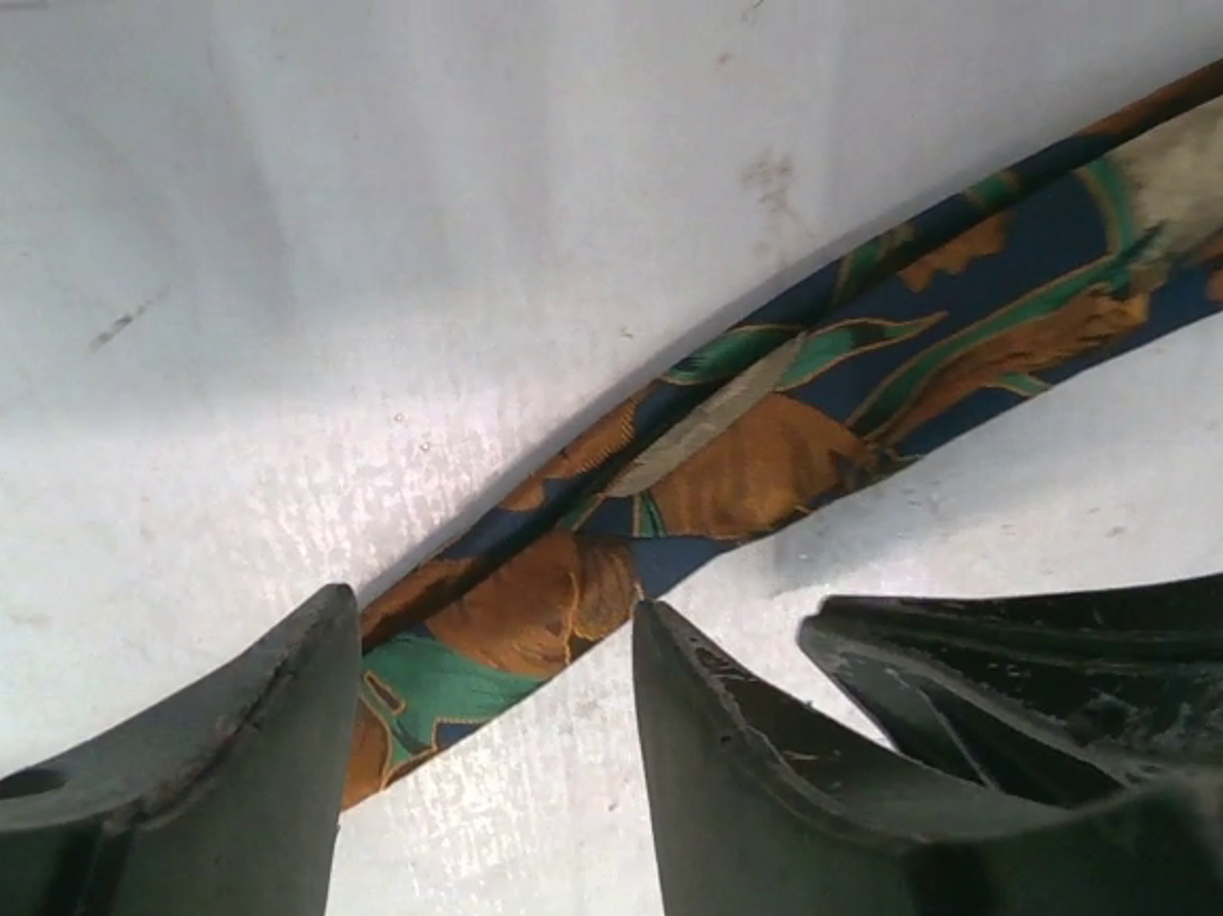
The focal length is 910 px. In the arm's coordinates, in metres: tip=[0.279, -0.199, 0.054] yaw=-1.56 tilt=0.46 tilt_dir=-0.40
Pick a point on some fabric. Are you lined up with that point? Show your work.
Fabric: at (1215, 191)
Where the gripper would land: (446, 497)
Error right in the image ≈ 0.149 m
Error up in the image ≈ 0.059 m
Image right, in the arm's axes = (cos(yaw), sin(yaw)) = (cos(-1.56), sin(-1.56)) = (0.011, -1.000)
Image up, in the arm's axes = (-sin(yaw), cos(yaw)) = (1.000, 0.011)
Move = error right × image right + error up × image up = 0.149 × (0.011, -1.000) + 0.059 × (1.000, 0.011) = (0.061, -0.148) m
Target = tip + move = (0.279, -0.199) + (0.061, -0.148) = (0.340, -0.347) m
Length of the move = √(0.061² + (-0.148)²) = 0.160 m
Lined up (within 0.02 m)? 0.160 ≥ 0.02, so no
